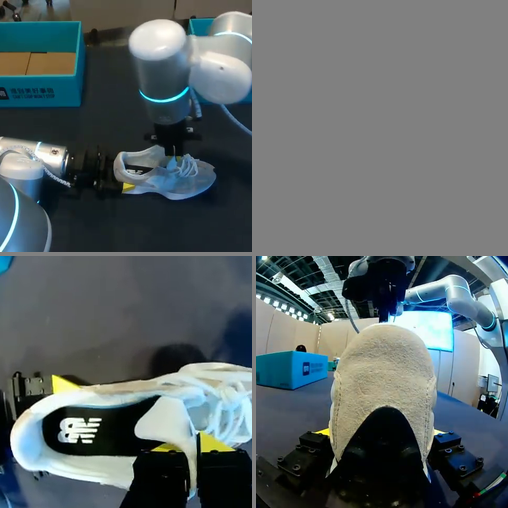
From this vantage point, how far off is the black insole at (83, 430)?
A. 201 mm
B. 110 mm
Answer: A.
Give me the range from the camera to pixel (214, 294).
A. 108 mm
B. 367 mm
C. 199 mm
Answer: C.
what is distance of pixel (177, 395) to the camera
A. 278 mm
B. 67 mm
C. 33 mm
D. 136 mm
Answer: D.
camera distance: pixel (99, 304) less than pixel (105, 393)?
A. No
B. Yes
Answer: A.
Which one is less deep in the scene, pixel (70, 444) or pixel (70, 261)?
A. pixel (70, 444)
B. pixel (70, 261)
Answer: A.
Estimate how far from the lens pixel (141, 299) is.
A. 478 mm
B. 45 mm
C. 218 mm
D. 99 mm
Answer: C.
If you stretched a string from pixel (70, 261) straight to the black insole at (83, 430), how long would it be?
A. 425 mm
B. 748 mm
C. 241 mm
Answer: C.
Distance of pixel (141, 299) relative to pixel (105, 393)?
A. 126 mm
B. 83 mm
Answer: A.
